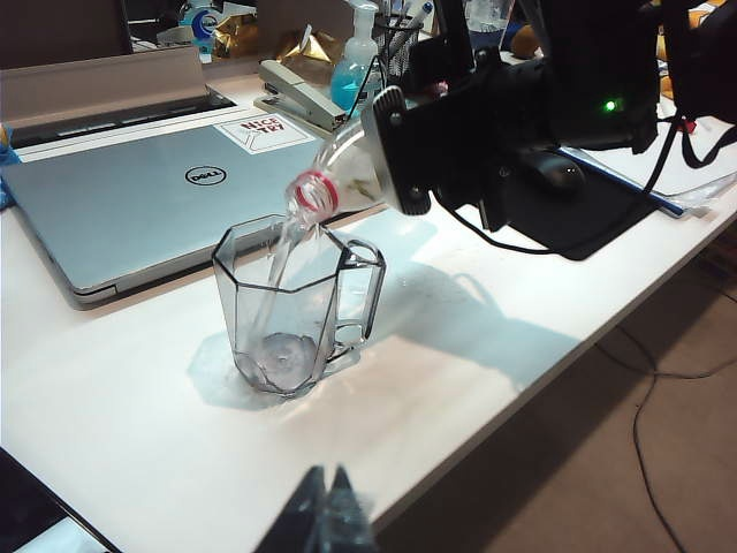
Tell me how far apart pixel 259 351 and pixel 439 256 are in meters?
0.23

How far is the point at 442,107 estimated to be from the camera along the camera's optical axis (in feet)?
1.04

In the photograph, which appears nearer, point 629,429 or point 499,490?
point 499,490

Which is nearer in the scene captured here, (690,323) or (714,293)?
(690,323)

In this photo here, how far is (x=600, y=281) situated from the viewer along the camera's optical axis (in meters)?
0.50

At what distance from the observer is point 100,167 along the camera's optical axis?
0.53 meters

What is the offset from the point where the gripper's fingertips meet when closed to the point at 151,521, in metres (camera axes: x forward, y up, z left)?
(0.190, -0.094, 0.114)

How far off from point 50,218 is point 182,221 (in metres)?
0.11

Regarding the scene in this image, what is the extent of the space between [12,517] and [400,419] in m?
0.22

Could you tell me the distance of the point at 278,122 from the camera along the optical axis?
65.8cm

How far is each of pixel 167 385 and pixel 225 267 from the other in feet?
0.37

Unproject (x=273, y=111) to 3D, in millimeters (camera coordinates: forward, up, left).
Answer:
(725, 231, 145)

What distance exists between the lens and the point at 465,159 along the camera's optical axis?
34.0 centimetres

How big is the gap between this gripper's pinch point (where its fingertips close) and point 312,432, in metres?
0.26

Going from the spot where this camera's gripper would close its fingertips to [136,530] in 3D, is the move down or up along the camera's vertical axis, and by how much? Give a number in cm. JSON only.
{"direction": "down", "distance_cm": 9.7}

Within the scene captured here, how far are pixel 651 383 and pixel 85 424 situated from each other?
1.42 m

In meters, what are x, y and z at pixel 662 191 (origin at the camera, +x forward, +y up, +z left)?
(0.644, 0.106, -0.348)

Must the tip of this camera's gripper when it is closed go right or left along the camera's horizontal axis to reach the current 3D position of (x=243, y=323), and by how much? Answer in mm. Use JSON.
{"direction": "left", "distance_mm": 71}

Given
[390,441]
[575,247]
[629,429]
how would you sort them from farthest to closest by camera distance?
[629,429], [575,247], [390,441]

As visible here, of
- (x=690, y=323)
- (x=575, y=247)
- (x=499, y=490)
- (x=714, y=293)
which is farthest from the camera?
(x=714, y=293)

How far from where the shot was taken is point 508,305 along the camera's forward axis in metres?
0.46

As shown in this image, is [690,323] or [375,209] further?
[690,323]

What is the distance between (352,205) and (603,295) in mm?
273

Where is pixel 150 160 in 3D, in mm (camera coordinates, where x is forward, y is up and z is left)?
(548, 122, 238)

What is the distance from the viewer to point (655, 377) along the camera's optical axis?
4.668 feet

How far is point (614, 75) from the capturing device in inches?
11.18

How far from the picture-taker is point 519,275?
0.50 m
